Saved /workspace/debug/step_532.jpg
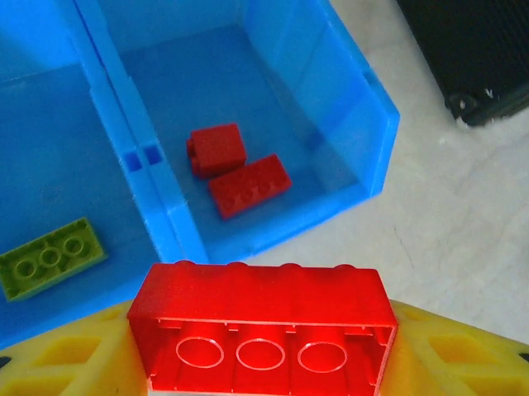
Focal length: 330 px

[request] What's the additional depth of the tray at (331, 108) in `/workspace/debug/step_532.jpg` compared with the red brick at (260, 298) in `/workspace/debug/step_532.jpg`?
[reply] ~17.0cm.
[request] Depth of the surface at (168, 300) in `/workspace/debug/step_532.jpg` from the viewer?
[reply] ~7.8cm.
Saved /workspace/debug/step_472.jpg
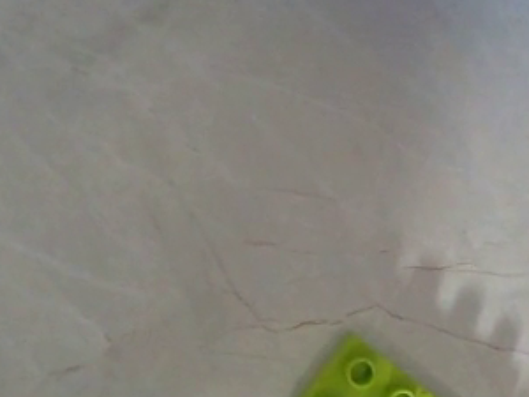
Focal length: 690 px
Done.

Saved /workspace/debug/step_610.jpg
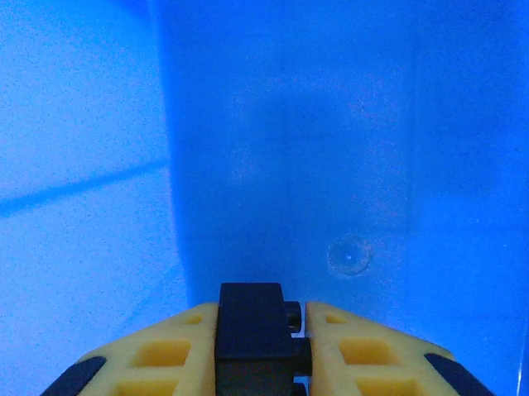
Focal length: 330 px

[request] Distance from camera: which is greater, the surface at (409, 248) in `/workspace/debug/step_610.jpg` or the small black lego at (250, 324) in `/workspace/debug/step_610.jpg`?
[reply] The surface at (409, 248) in `/workspace/debug/step_610.jpg`.
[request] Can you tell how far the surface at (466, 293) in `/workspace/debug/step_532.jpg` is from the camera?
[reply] ~29.8cm.
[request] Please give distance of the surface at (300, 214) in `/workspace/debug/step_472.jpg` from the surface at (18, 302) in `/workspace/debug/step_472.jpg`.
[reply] ~8.7cm.
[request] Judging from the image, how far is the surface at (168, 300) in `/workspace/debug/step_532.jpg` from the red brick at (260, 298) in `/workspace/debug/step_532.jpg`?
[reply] ~2.2cm.
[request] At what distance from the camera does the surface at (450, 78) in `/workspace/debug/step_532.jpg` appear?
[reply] ~32.9cm.
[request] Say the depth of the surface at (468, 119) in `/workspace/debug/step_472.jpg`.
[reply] ~22.2cm.
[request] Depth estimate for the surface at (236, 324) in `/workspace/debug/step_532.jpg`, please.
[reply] ~7.3cm.
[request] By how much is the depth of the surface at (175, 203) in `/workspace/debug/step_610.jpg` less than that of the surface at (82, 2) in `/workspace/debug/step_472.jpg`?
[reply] 9.5cm.
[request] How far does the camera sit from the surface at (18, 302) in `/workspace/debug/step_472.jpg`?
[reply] ~20.9cm.
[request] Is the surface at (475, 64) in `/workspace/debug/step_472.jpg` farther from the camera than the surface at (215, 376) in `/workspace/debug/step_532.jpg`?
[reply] Yes.
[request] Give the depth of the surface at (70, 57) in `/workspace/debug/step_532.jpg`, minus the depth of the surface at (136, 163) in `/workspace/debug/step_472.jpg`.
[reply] 6.3cm.
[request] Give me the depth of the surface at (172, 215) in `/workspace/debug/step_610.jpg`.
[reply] ~12.0cm.
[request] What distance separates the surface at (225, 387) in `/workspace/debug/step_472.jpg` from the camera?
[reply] ~21.3cm.
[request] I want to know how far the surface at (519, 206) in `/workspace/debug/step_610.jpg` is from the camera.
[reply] ~10.7cm.
